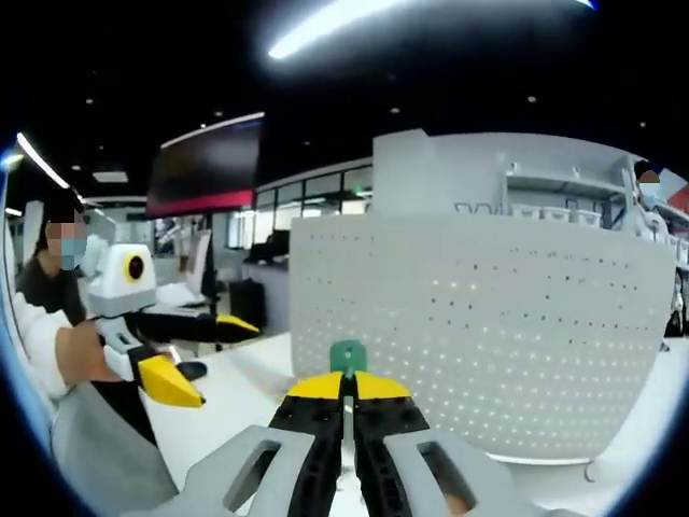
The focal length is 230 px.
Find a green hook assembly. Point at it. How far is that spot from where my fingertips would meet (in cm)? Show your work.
Where the fingertips would meet: at (367, 359), depth ~ 12.8 cm
Green hook assembly: at (347, 357), depth ~ 14.0 cm
Ahead = object depth - fingertip depth = 14.0 - 12.8 = 1.2 cm
Right of the fingertips ~ -1.2 cm
Down from the fingertips ~ 0.4 cm
Straight-line distance = sqrt(ahead**2 + right**2 + down**2) = sqrt(1.2**2 + (-1.2)**2 + 0.4**2) = 1.7 cm
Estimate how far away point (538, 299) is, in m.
0.199
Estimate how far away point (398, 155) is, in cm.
276.1
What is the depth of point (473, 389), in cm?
25.0
